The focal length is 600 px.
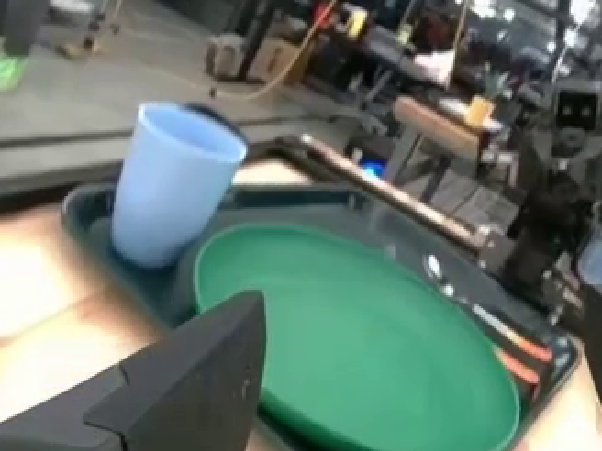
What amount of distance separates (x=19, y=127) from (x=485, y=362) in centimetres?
252.9

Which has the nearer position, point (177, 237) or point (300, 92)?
point (177, 237)

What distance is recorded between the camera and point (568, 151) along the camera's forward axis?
22.00 inches

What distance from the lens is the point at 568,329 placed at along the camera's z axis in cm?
71.1

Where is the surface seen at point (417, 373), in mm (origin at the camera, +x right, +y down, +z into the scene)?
(92, 115, 460)

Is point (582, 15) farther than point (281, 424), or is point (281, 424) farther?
point (582, 15)

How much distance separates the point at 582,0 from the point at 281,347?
449.7 cm

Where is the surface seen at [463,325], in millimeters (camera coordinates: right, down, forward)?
(140, 86, 500)

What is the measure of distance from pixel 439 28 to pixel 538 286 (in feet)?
12.722

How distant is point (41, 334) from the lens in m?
0.349

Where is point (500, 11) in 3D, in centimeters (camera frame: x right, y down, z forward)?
(145.6, -156.3, 416.2)

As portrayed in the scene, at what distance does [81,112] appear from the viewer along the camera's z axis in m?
2.993

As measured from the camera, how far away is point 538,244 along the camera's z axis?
71.4 cm

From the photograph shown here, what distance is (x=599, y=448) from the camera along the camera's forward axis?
49.2 cm

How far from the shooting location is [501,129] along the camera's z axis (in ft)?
1.992

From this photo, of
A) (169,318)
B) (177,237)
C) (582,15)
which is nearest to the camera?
(169,318)

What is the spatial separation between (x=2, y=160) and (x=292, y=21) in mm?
2697

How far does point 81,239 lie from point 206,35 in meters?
4.786

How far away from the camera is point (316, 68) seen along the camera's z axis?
445.0cm

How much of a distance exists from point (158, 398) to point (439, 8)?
4570 millimetres

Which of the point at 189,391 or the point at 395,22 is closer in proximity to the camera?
the point at 189,391

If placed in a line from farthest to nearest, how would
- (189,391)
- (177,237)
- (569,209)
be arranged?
(569,209), (177,237), (189,391)

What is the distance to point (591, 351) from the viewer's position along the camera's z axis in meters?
0.098
